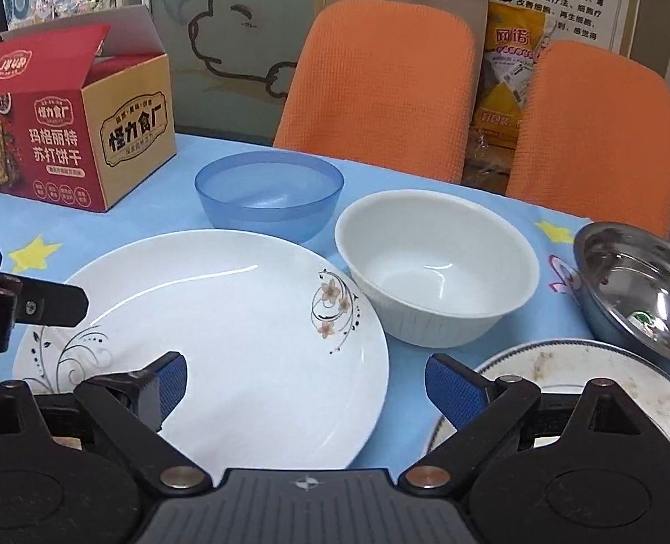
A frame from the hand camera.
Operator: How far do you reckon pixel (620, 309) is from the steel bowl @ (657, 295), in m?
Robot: ~0.037 metres.
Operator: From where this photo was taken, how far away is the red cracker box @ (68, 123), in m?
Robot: ~0.258 metres.
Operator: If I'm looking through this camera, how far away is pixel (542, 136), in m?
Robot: ~0.685 metres.
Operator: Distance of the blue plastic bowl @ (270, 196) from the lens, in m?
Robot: ~0.327 metres.
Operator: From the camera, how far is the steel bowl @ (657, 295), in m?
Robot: ~0.238 metres.
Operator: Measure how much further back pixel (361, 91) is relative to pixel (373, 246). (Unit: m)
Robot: ~0.490 metres.
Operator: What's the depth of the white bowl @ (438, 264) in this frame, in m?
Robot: ~0.267 metres.
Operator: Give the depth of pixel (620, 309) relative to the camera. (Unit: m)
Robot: ~0.244 metres.
